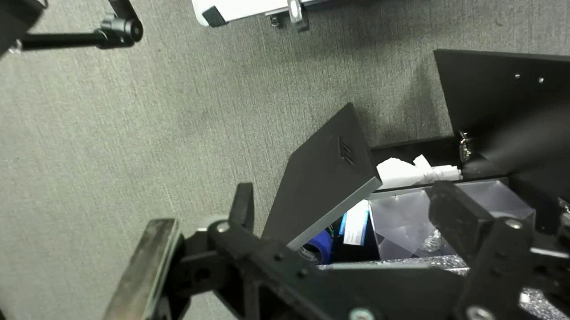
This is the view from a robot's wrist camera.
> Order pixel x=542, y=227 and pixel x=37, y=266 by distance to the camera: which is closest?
pixel x=542, y=227
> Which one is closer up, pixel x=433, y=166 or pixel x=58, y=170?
pixel x=433, y=166
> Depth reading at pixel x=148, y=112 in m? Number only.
1.47
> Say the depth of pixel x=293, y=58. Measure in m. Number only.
1.30
